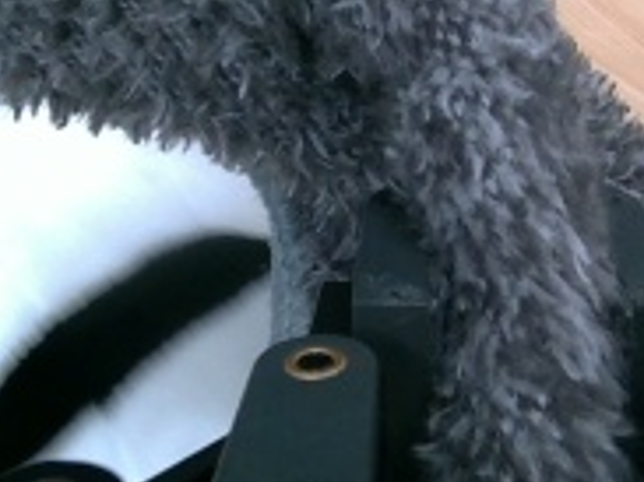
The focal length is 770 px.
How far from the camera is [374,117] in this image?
0.089 metres

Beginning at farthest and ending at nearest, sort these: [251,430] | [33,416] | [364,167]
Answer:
[33,416] > [364,167] > [251,430]

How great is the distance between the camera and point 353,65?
0.087 meters

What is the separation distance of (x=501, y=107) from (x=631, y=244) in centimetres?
2.1

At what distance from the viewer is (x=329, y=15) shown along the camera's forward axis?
0.086 m

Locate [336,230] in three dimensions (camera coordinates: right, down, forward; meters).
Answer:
(0.002, -0.001, 0.096)

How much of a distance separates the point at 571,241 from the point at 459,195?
13 mm

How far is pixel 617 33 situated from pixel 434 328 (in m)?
0.308

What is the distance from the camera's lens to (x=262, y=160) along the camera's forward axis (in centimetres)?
9.6

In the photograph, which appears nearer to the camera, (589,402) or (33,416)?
(589,402)

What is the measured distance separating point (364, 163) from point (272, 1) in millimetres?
21

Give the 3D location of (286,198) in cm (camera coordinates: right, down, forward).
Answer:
(-0.4, -0.5, 9.8)

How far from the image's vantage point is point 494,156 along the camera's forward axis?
78 millimetres

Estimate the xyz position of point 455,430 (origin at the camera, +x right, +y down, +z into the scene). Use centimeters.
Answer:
(1.3, 1.9, 7.6)

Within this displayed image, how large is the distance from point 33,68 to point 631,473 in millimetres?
81

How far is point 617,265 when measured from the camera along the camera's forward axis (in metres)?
0.078

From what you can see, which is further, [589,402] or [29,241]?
[29,241]

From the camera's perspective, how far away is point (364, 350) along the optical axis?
0.240ft

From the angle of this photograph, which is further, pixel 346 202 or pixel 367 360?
pixel 346 202

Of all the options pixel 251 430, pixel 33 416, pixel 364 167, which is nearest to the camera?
pixel 251 430

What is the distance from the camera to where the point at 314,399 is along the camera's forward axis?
6.8 cm

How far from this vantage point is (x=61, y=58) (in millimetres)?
94

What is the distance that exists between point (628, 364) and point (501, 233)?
0.018 meters
